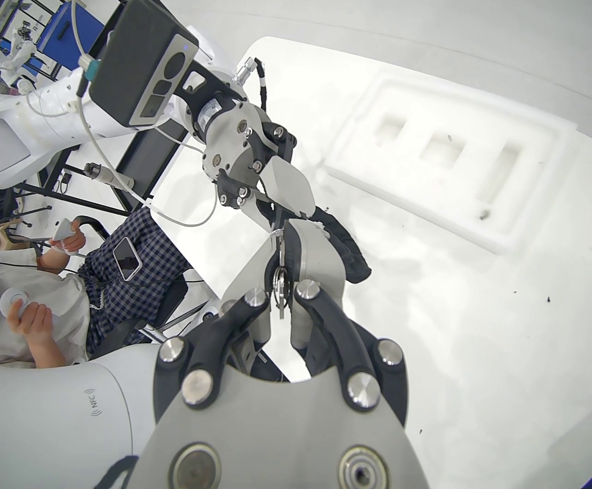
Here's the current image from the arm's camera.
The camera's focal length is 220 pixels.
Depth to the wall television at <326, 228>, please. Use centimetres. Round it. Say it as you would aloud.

wall television not visible

how far away is the spot at <446, 354> from the spot at <138, 167>
Use centimetres. Round it. Say it as you would aloud.

one hundred thirty-two centimetres

